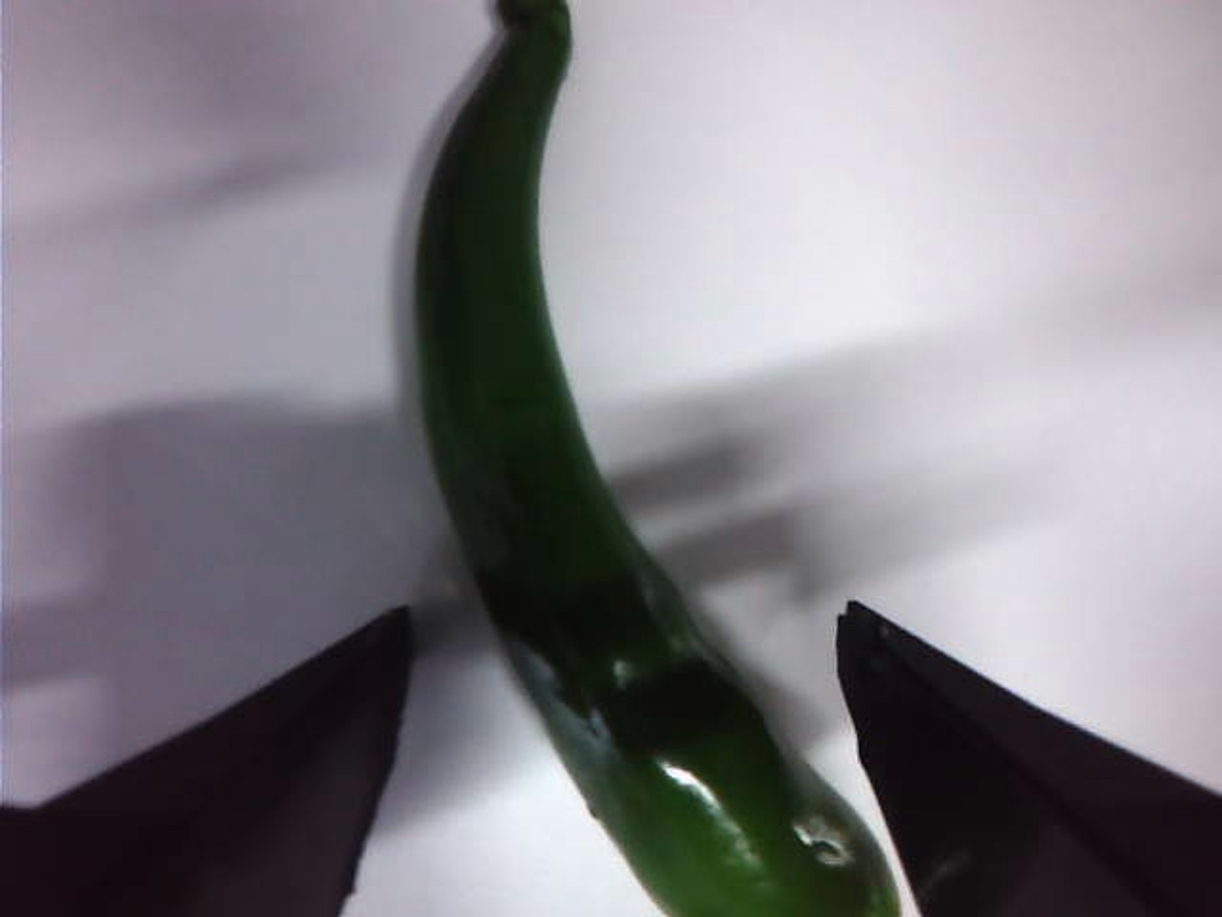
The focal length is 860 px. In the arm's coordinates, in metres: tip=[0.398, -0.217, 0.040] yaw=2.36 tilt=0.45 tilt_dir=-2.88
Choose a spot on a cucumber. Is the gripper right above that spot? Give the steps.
Cucumber: at (571, 574)
Going straight down, the gripper lands at: (625, 635)
Gap right in the image ≈ -0.010 m
Gap up in the image ≈ 0.010 m
Image right, in the arm's axes = (cos(yaw), sin(yaw)) = (cos(2.36), sin(2.36)) = (-0.710, 0.704)
Image up, in the arm's axes = (-sin(yaw), cos(yaw)) = (-0.704, -0.710)
Move = gap right × image right + gap up × image up = -0.010 × (-0.710, 0.704) + 0.010 × (-0.704, -0.710) = (0.000, -0.014) m
New position = tip + move = (0.398, -0.217) + (0.000, -0.014) = (0.398, -0.231) m
Distance to move = √(0.000² + (-0.014)²) = 0.014 m
Lined up (within 0.02 m)? 0.014 < 0.02, so yes
